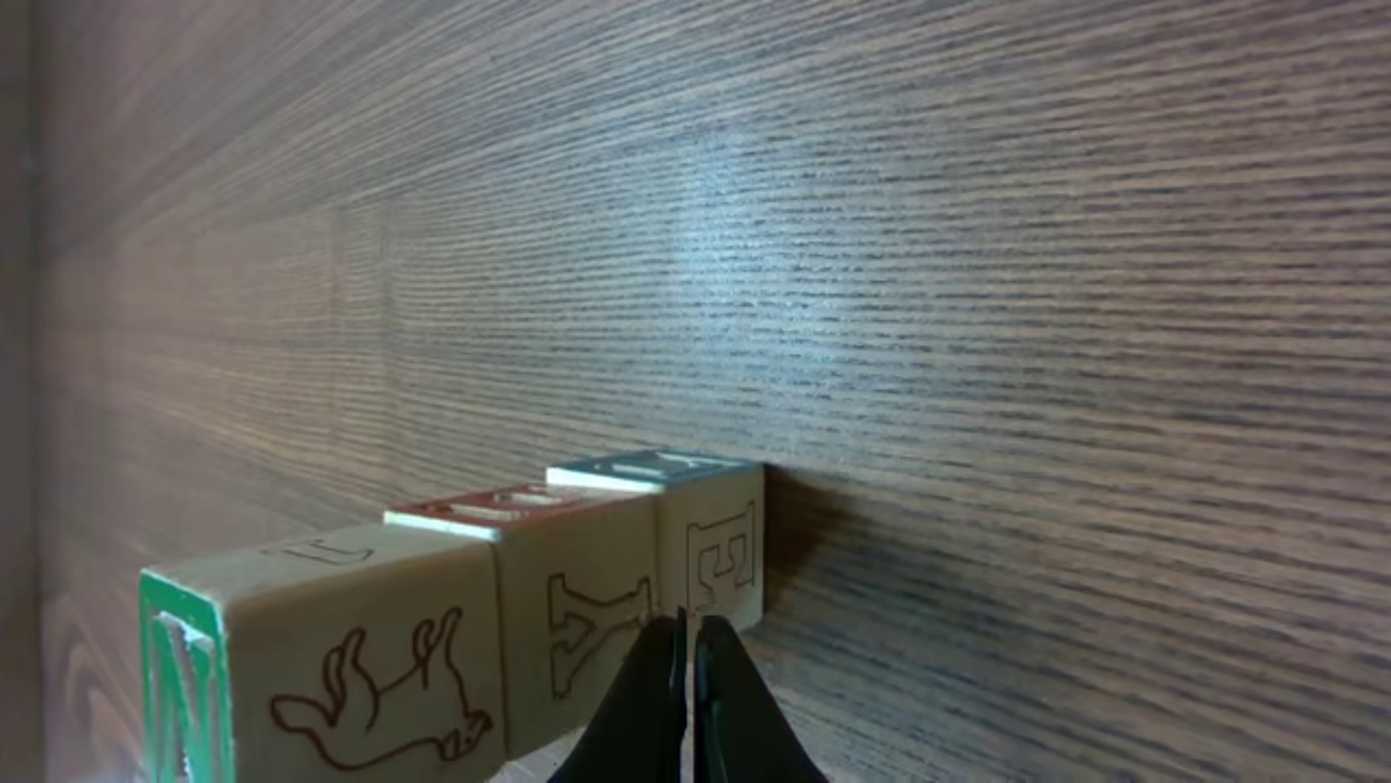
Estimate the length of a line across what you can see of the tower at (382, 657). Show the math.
Real size ≈ 9.3 cm
Edge pixels: (145, 716), (763, 563)
Size in the image = √((763 - 145)² + (716 - 563)²) = 637 px
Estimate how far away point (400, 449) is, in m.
0.225
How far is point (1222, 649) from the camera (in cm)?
9.2
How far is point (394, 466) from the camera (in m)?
0.227
